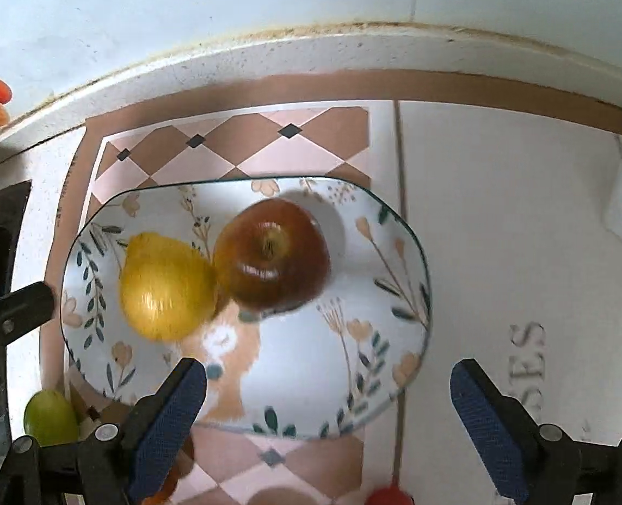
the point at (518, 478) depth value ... 0.054 m
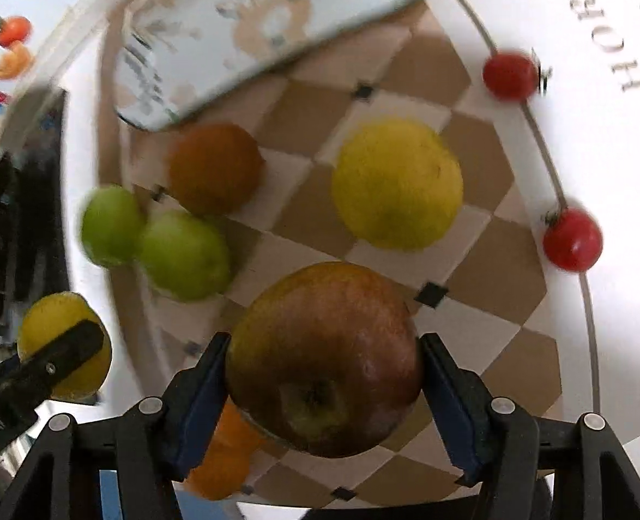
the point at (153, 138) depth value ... 0.233 m
